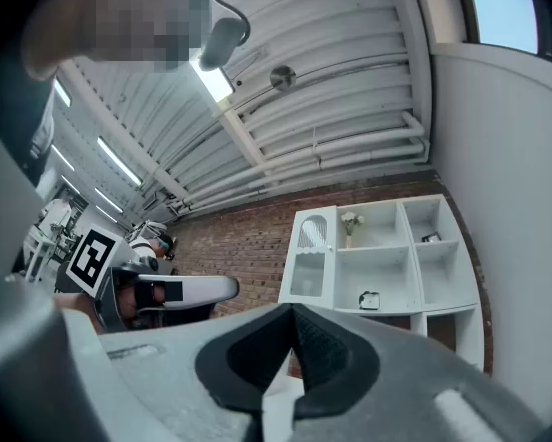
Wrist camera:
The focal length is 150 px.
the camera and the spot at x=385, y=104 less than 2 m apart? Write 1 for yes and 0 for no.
1
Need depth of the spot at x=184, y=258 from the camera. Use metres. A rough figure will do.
2.34
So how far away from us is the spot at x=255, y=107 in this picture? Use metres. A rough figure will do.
1.53
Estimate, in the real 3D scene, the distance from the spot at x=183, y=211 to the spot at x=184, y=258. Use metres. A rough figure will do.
1.08
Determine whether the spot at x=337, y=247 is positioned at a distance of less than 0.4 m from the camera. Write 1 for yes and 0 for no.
0
